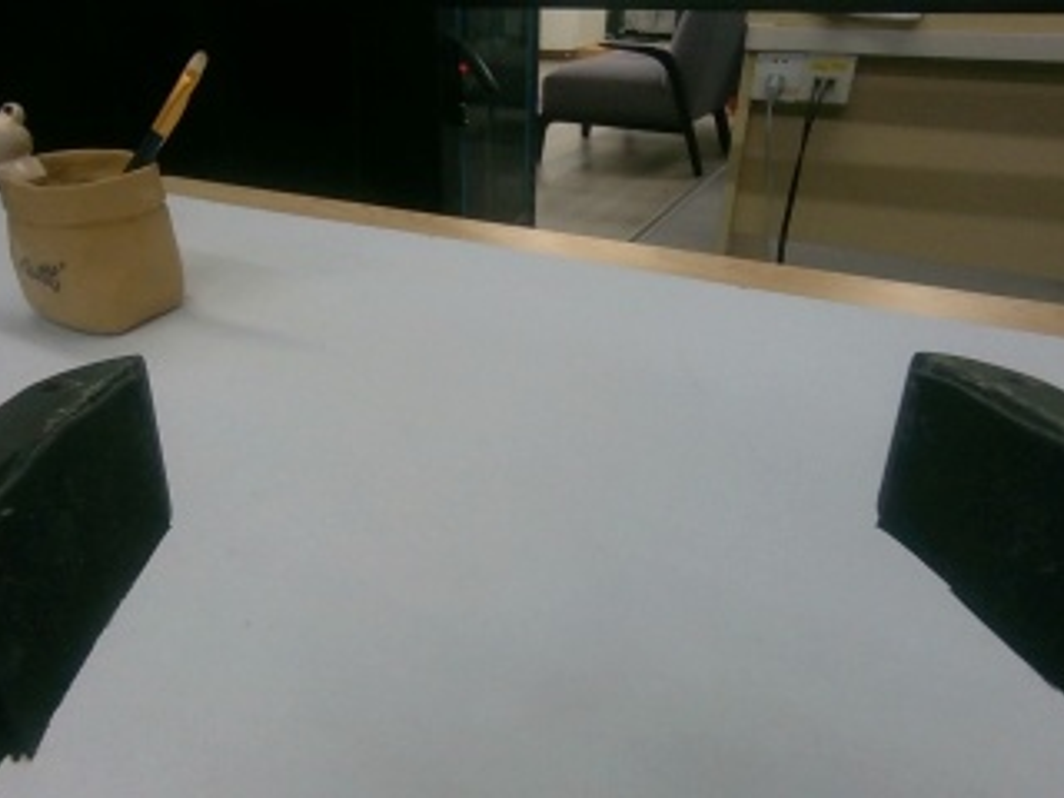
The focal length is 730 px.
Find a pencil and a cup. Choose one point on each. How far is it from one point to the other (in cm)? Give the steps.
Pencil: pixel (174, 104), depth ≈ 34.6 cm
Cup: pixel (91, 244), depth ≈ 34.2 cm
Gap across the image ≈ 7.8 cm
Depth gap = 34.6 - 34.2 = 0.4 cm
Straight-line distance = sqrt(gap across the image^2 + depth gap^2) = sqrt(7.8^2 + 0.4^2) = 7.8 cm
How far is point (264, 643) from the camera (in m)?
0.199
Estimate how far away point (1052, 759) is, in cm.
16.2
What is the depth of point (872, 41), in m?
1.263
